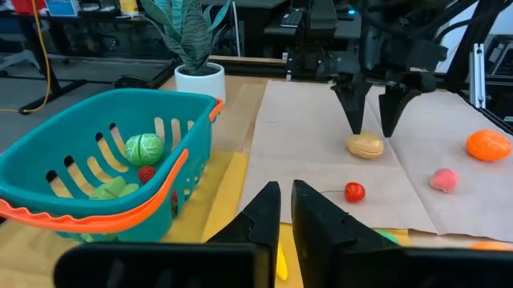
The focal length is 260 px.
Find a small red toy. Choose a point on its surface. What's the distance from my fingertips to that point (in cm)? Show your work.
Where the fingertips would meet: at (282, 191), depth ≈ 11.0 cm
Small red toy: at (355, 190), depth ≈ 31.6 cm
Forward = object depth − fingertip depth = 31.6 − 11.0 = 20.6 cm
Right of the fingertips ≈ 10.8 cm
Down from the fingertips ≈ 3.5 cm
Distance = √(forward² + right² + down²) = √(20.6² + 10.8² + 3.5²) = 23.5 cm
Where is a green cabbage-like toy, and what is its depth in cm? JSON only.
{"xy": [145, 145], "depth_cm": 35.2}
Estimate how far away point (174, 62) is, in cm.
71.7
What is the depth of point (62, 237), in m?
0.270
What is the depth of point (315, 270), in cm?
6.8
